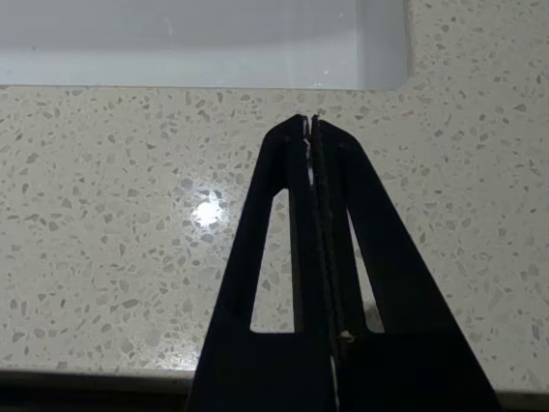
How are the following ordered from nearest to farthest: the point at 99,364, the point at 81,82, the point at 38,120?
the point at 99,364, the point at 38,120, the point at 81,82

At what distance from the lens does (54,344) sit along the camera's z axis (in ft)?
0.695

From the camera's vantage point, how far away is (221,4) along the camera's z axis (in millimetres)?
442

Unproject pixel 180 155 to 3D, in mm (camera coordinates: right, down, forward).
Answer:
(-37, -20, 240)

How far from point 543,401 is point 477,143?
0.089 metres

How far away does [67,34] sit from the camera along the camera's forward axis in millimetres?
445

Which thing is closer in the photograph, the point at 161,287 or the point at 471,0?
the point at 161,287

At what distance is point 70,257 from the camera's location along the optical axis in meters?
0.225

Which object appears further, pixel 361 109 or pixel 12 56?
pixel 12 56

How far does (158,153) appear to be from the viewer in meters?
0.240

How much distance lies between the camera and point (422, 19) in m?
0.257

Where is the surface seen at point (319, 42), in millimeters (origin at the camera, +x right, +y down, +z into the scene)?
(30, -112, 417)

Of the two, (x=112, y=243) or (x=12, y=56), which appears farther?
(x=12, y=56)

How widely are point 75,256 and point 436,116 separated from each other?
0.470 feet

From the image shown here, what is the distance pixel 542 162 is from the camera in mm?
222

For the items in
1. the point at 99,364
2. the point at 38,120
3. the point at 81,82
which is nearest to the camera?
the point at 99,364

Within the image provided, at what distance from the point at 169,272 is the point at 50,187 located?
0.203ft

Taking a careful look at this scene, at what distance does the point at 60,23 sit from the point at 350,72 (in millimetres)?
218

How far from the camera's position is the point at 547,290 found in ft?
0.661

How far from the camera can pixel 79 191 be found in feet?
0.778

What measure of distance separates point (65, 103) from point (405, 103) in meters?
0.138

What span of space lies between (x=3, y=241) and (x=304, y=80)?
0.234 metres

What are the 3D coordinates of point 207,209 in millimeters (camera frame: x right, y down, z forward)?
(-25, 1, 228)
